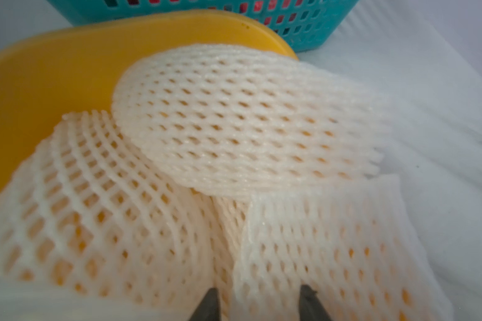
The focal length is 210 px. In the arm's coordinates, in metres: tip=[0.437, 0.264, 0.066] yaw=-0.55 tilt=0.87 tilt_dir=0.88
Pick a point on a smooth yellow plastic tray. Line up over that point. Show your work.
Smooth yellow plastic tray: at (55, 75)
Where the gripper would land: (245, 290)
Error right in the picture: about -0.113 m
Error up in the picture: about 0.101 m
Picture right, in the arm's axes = (cos(yaw), sin(yaw)) = (cos(-0.55), sin(-0.55)) = (0.853, -0.523)
Picture up, in the arm's axes = (-sin(yaw), cos(yaw)) = (0.523, 0.853)
Move = error right * picture right + error up * picture up = -0.113 * (0.853, -0.523) + 0.101 * (0.523, 0.853) = (-0.044, 0.145) m
Target = tip + move = (0.437, 0.264) + (-0.044, 0.145) = (0.393, 0.409) m
Length of the move = sqrt((-0.044)^2 + 0.145^2) = 0.152 m
Lined up to begin with (within 0.02 m)? 0.152 >= 0.02, so no
